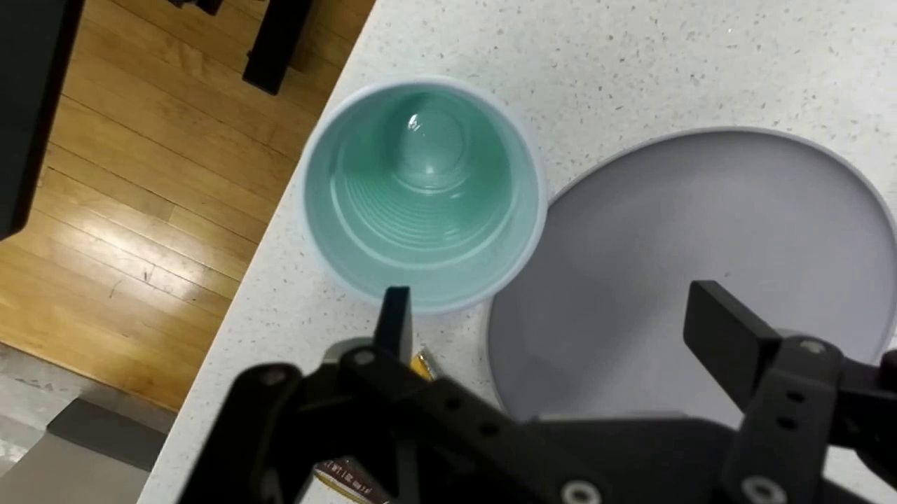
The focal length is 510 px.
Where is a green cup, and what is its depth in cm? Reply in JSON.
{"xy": [425, 205], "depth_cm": 28.9}
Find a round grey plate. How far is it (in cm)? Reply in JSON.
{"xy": [733, 207], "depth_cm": 31.2}
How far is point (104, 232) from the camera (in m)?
1.228
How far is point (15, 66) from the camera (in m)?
0.286
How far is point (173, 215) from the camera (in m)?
1.217
